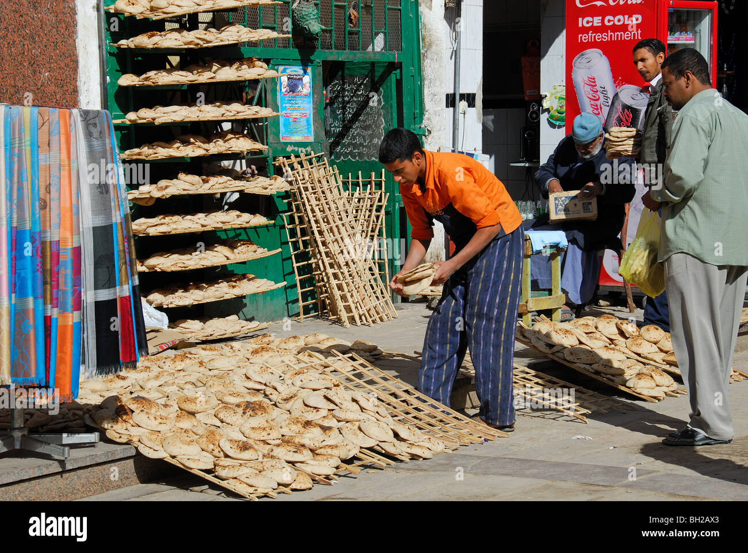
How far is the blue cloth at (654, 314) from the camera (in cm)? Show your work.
Endpoints: (664, 290), (666, 331)
Real size: about 35.7 cm
Size in pixels = sqrt((666 - 664)^2 + (331 - 290)^2) = 41 px
Focal length: about 900 px
Depth = focal length * real size / size in pixels = 900 * 35.7 / 41 = 783.7 cm
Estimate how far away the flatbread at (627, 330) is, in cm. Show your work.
Endpoints: (620, 320), (635, 336)
Real size: about 18.6 cm
Size in pixels = sqrt((635 - 620)^2 + (336 - 320)^2) = 22 px
Depth = focal length * real size / size in pixels = 900 * 18.6 / 22 = 760.9 cm
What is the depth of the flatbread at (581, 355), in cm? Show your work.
Endpoints: (563, 353), (598, 356)
Real size: about 27.4 cm
Size in pixels = sqrt((598 - 563)^2 + (356 - 353)^2) = 35 px
Depth = focal length * real size / size in pixels = 900 * 27.4 / 35 = 704.6 cm
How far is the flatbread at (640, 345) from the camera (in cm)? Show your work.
Endpoints: (627, 339), (654, 352)
Real size: about 24.3 cm
Size in pixels = sqrt((654 - 627)^2 + (352 - 339)^2) = 30 px
Depth = focal length * real size / size in pixels = 900 * 24.3 / 30 = 729.0 cm
